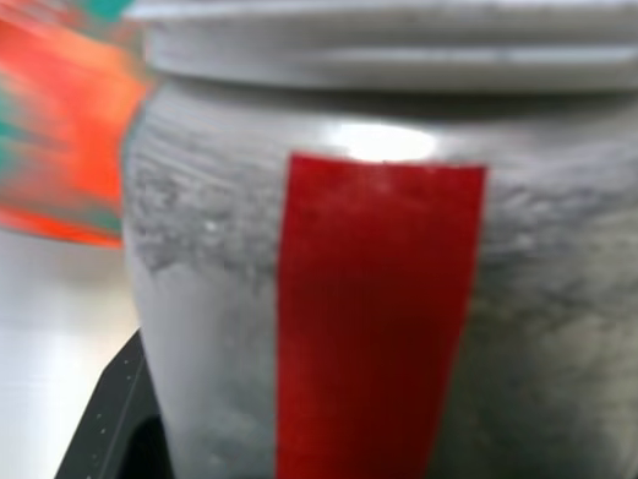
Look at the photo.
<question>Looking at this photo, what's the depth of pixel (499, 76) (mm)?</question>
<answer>~107 millimeters.</answer>
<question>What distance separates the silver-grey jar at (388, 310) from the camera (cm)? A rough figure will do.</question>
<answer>~7 centimeters.</answer>
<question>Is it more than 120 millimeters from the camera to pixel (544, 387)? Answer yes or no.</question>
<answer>No.</answer>
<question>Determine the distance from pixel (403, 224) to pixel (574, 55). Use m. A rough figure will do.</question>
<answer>~0.07 meters.</answer>
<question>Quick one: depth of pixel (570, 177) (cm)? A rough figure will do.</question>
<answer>~10 centimeters.</answer>
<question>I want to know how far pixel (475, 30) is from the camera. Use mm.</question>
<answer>~102 millimeters.</answer>
